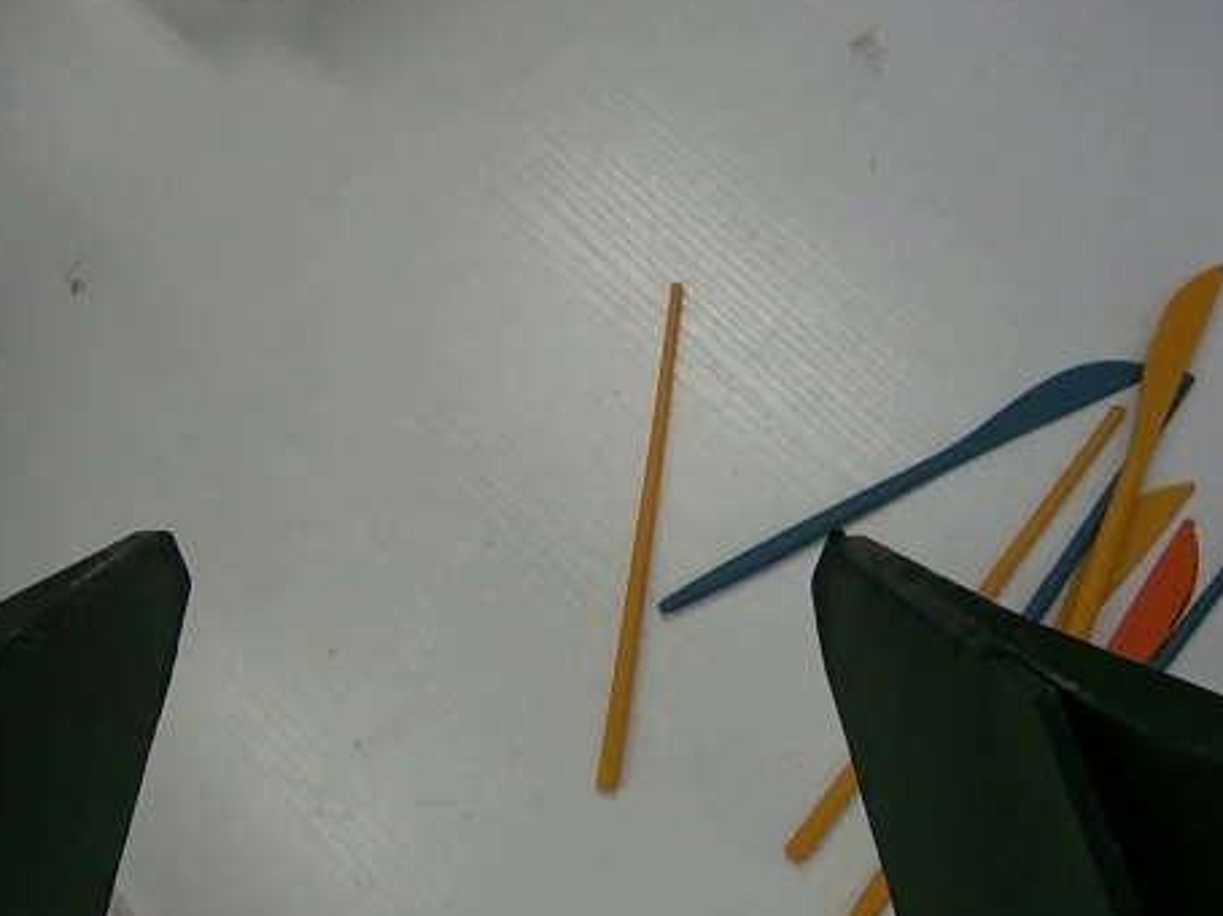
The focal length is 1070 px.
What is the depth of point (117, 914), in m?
0.395
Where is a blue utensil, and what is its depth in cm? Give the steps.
Position in the image: (1089, 383)
Opposite edges: (685, 585), (1130, 361)
Apparent size = √((1130 − 685)² + (585 − 361)²) = 498 px
True size ≈ 17.1 cm
Distance = focal length × true size ÷ apparent size = 1070 × 17.1 ÷ 498 = 36.7 cm
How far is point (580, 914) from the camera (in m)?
0.355
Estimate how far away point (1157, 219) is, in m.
0.372
